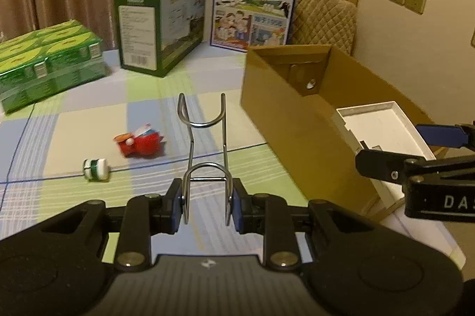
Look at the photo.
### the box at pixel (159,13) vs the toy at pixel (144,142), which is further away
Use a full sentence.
Seen from the camera, of the box at pixel (159,13) and the toy at pixel (144,142) the further one is the box.

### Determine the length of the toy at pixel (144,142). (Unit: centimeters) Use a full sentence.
The overall length of the toy at pixel (144,142) works out to 6.7 cm.

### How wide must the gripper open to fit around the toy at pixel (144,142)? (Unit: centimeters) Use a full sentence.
The physical width of the toy at pixel (144,142) comes out to 4.2 cm.

